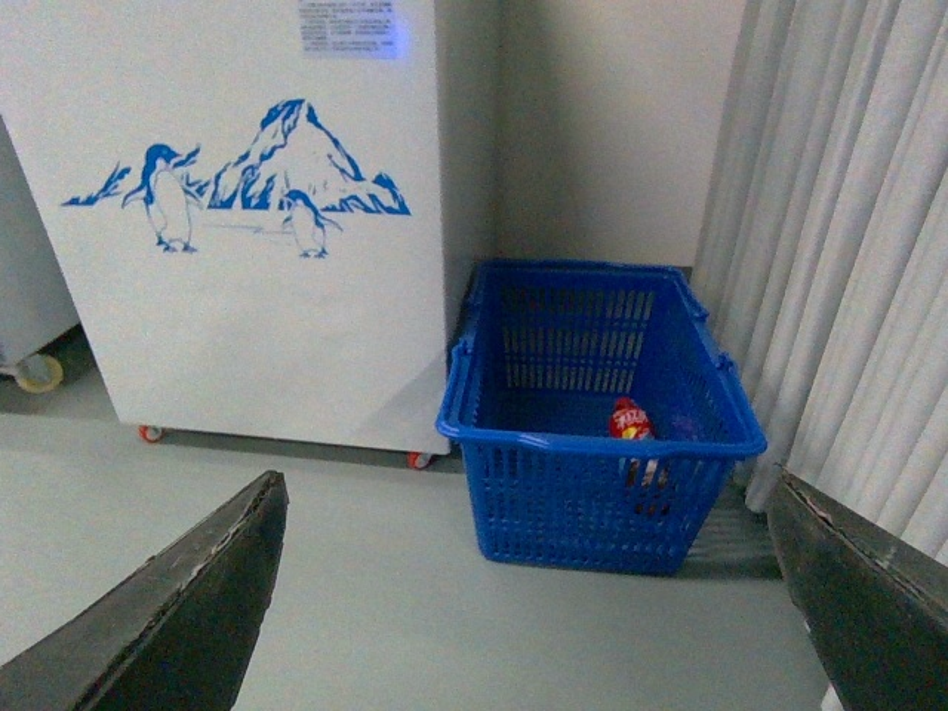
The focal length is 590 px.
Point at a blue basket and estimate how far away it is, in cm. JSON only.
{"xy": [579, 510], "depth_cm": 70.2}
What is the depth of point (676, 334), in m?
0.84
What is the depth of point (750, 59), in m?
0.81
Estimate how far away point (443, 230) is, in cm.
67.5
